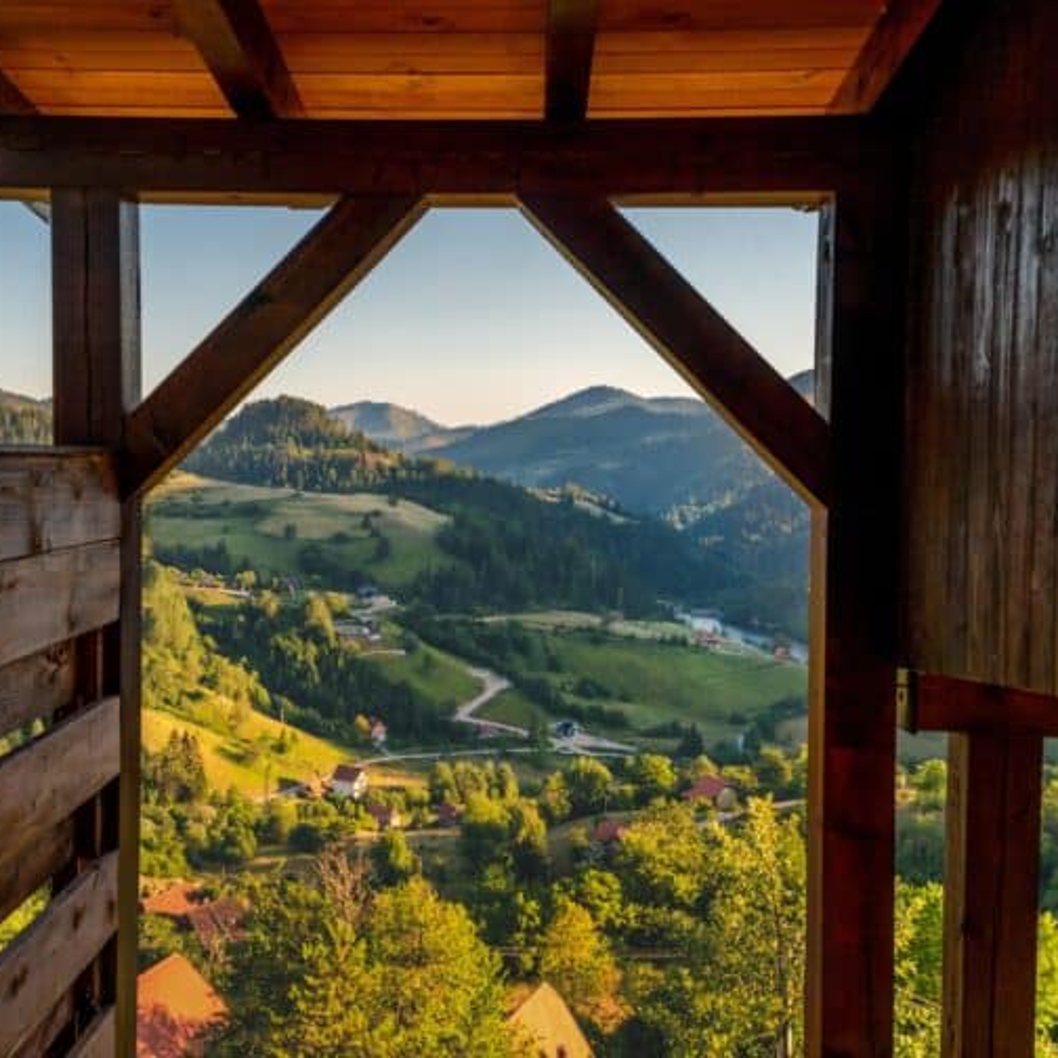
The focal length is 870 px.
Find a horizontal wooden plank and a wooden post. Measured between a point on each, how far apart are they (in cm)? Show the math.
Horizontal wooden plank: pixel (401, 154), depth: about 212.1 cm
Wooden post: pixel (857, 628), depth: about 210.3 cm
Gap in the image plane: about 159.2 cm
Depth gap = 212.1 - 210.3 = 1.8 cm
Straight-line distance = sqrt(gap in the image plane^2 + depth gap^2) = sqrt(159.2^2 + 1.8^2) = 159.2 cm
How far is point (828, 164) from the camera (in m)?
2.106
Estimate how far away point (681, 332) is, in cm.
210.4
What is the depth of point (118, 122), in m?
2.117
